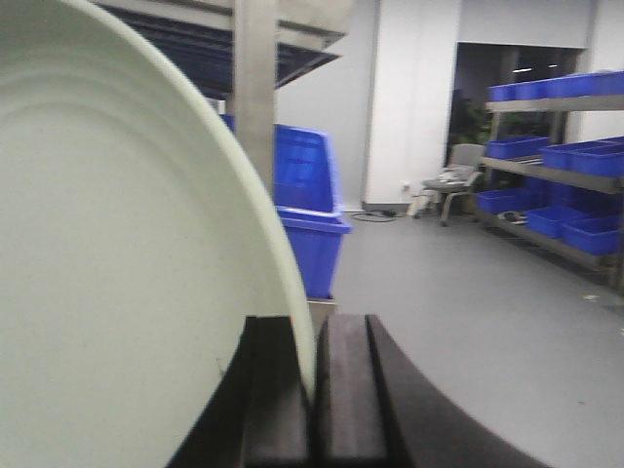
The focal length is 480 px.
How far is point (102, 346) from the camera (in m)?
0.15
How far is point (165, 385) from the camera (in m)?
0.14
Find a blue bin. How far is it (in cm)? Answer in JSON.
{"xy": [307, 229], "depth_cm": 86.9}
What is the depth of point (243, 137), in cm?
73.7
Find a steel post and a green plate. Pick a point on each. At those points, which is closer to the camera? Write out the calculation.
Steel post: pixel (255, 97), depth ≈ 74.2 cm
Green plate: pixel (117, 273), depth ≈ 14.7 cm
Comparison: 14.7 < 74.2
Closer: green plate
